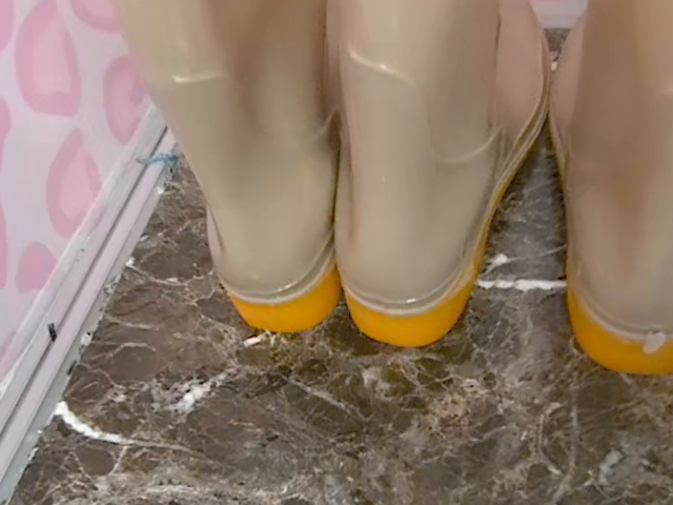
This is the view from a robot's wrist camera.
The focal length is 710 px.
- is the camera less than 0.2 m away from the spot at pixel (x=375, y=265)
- no
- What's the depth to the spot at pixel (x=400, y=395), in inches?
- 12.5 in
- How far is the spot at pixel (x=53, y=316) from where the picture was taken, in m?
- 0.391 m
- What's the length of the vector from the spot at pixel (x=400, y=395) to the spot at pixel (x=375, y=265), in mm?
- 63 mm
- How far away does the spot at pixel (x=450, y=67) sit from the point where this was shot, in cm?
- 22.5 cm
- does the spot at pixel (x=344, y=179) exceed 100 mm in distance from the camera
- yes
